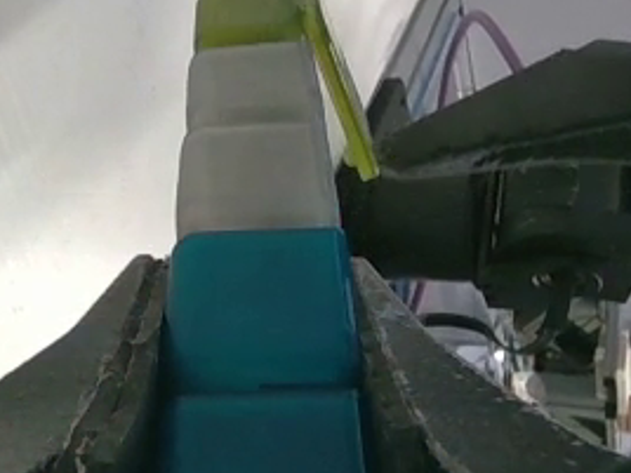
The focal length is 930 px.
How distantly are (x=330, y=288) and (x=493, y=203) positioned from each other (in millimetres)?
342

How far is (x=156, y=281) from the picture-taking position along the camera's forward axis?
0.12 metres

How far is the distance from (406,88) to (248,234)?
1.542 feet

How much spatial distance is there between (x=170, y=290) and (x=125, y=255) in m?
0.18

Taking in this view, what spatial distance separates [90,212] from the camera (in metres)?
0.27

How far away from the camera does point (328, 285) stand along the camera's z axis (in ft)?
0.37

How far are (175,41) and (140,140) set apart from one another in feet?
0.13

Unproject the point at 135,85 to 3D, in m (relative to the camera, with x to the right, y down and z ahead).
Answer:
(-0.057, -0.048, 0.288)

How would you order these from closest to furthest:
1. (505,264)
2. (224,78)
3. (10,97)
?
(224,78) → (10,97) → (505,264)

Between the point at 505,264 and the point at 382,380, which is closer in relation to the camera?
the point at 382,380

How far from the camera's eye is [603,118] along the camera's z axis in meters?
0.19

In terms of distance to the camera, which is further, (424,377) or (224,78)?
(224,78)

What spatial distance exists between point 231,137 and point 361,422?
55 mm

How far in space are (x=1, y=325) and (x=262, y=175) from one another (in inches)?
5.02

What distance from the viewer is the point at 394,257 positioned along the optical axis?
465 millimetres

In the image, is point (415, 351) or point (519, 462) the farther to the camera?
point (415, 351)

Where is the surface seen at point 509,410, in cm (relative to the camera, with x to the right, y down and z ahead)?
(1.8, 1.6, 8.8)

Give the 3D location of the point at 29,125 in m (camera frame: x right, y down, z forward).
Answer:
(-0.076, -0.030, 0.241)

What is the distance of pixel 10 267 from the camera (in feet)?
0.77

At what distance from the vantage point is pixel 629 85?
0.657 ft

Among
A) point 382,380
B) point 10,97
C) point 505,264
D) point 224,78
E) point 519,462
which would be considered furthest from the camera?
point 505,264

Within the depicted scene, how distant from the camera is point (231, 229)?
124mm

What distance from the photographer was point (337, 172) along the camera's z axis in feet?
1.53
